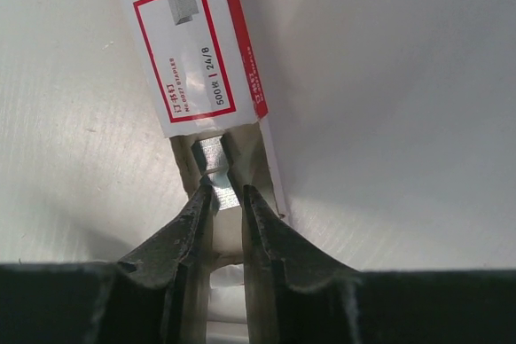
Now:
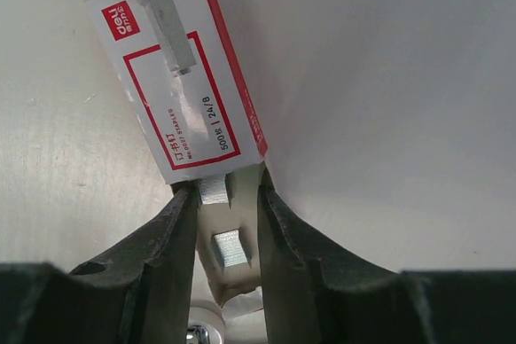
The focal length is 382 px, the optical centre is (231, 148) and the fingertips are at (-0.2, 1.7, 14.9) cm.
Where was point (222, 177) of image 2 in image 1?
[218, 136]
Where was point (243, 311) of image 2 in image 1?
[230, 282]
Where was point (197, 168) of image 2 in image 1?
[193, 122]
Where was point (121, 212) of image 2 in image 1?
[125, 163]
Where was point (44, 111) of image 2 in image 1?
[66, 53]
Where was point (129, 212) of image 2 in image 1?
[132, 164]
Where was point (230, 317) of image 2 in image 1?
[218, 287]
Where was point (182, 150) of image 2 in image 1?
[180, 102]
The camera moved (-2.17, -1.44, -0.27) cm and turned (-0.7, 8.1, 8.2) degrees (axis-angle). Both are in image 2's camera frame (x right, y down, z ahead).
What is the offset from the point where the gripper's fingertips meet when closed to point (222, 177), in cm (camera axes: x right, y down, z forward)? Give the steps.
Same point in image 1: (218, 136)
Lens distortion: small
Corrected for the turn = (218, 136) rotated by (0.7, -8.1, -8.2) degrees = (162, 137)
Disparity in x = 162 - 222 = -60 px
Pixels from centre = 162 - 231 = -69 px
Depth = (focal length × move right - pixels from centre × move ahead) / disparity = (382 × (-2.17) - (-69) × (-0.27)) / (-60) = (-828.94 - 18.63) / (-60) = -847.57 / (-60) = 14.1 cm
Right of the camera = (x - centre x) × depth / focal length = (222 - 231) × 14.1 / 382 = -0.3 cm
Down from the camera = (y - centre y) × depth / focal length = (177 - 148) × 14.1 / 382 = 1.1 cm
Offset = (right, down, depth) - fingertips = (-0.3, 1.1, 14.1) - (-0.2, 1.7, 14.9) = (-0.1, -0.6, -0.8) cm
Between the fingers? maybe
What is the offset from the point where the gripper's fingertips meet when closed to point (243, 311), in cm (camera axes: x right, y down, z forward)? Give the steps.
Same point in image 1: (230, 282)
Lens distortion: small
Corrected for the turn = (230, 282) rotated by (0.7, -8.1, -8.2) degrees = (195, 280)
Disparity in x = 195 - 243 = -48 px
Pixels from centre = 195 - 231 = -36 px
Depth = (focal length × move right - pixels from centre × move ahead) / disparity = (382 × (-2.17) - (-36) × (-0.27)) / (-48) = (-828.94 - 9.72) / (-48) = -838.66 / (-48) = 17.5 cm
Right of the camera = (x - centre x) × depth / focal length = (243 - 231) × 17.5 / 382 = 0.5 cm
Down from the camera = (y - centre y) × depth / focal length = (311 - 148) × 17.5 / 382 = 7.5 cm
Offset = (right, down, depth) - fingertips = (0.5, 7.5, 17.5) - (-0.2, 1.7, 14.9) = (0.7, 5.8, 2.6) cm
Between the fingers? no
